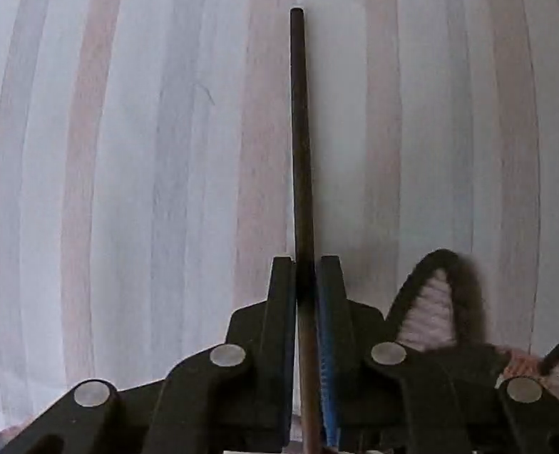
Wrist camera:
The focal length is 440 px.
### What's the range from the camera to the dark chopstick near column 302, row 156? Reply in plain English.
5.1 in, roughly.

### Is the spot at pixel column 514, row 299 more than 11 in from where the picture was taken?
No.

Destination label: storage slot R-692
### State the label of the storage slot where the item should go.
The item should go in storage slot R-692.

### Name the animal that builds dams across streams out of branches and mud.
The beaver

### the spot at pixel column 433, row 189 further than 3 in from cam
Yes.

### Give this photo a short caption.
Gripper and thin stick over striped fabric

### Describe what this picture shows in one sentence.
A dark gripper with two fingers is at a long, thin dark stick above a pale striped cloth, with a dark-edged pinkish shape at the lower right.

